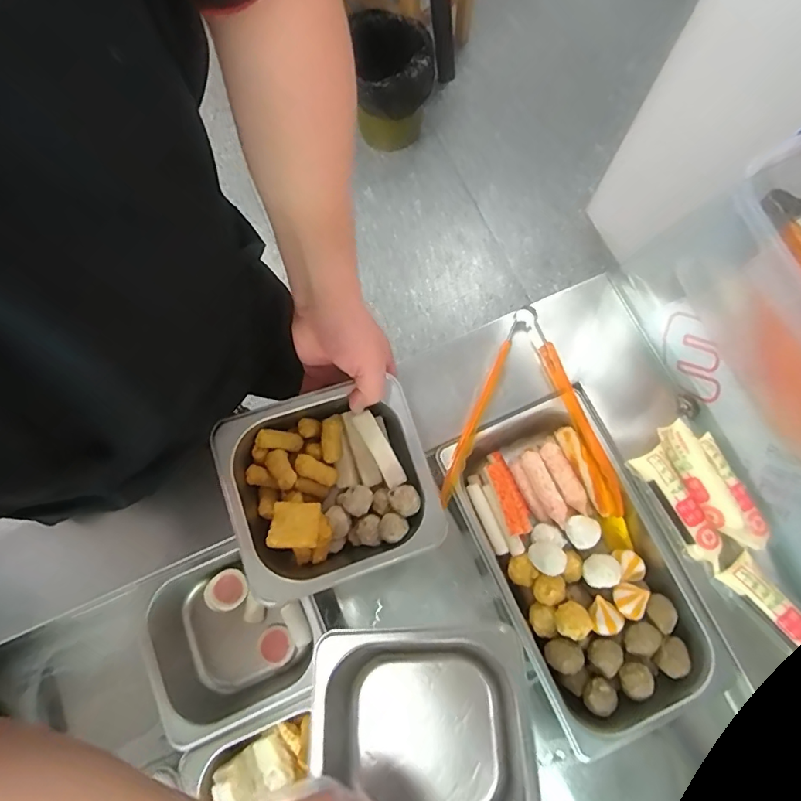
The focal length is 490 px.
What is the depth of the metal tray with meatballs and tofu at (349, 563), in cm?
43.7
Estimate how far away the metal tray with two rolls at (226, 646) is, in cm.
52.4
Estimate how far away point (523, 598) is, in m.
0.486
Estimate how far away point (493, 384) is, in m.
0.524
